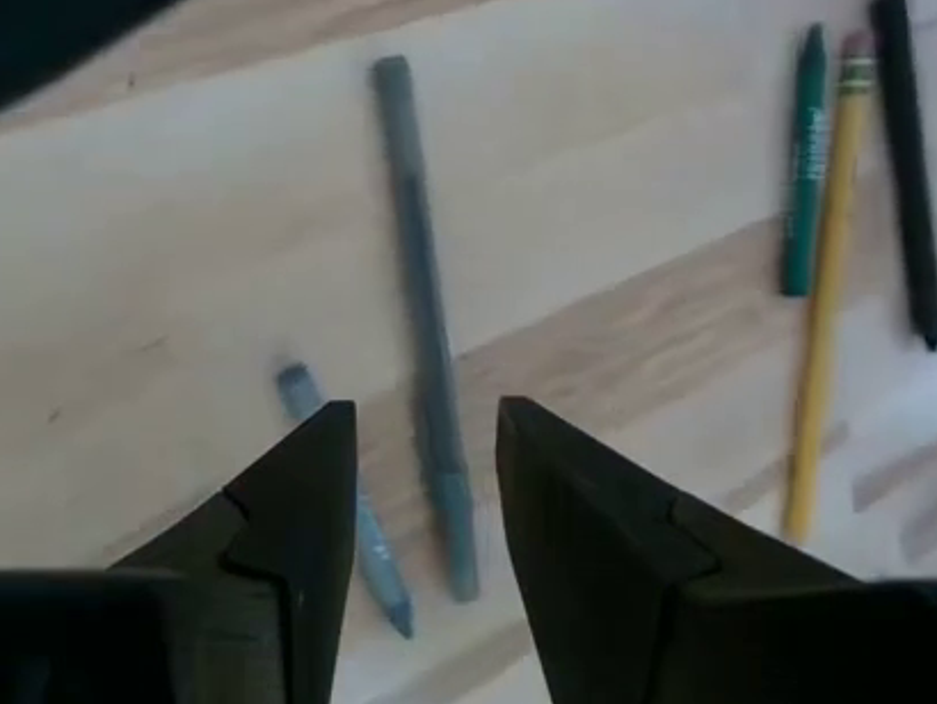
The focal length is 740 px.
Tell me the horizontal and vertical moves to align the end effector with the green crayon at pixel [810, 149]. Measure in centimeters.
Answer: Right 13.3 cm; up 2.2 cm
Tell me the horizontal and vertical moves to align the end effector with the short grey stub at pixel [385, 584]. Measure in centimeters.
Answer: Left 0.5 cm; down 8.7 cm
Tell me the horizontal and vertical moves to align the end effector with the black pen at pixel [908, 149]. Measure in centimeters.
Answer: Right 17.9 cm; up 2.0 cm
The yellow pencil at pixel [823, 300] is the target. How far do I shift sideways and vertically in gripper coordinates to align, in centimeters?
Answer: Right 15.1 cm; down 3.1 cm
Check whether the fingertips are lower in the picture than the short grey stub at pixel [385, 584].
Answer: No
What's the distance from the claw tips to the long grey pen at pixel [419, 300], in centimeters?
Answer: 8.9 cm
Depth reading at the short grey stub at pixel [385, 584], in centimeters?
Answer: 20.5 cm
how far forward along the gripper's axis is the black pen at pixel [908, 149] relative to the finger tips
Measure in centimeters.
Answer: 16.4 cm
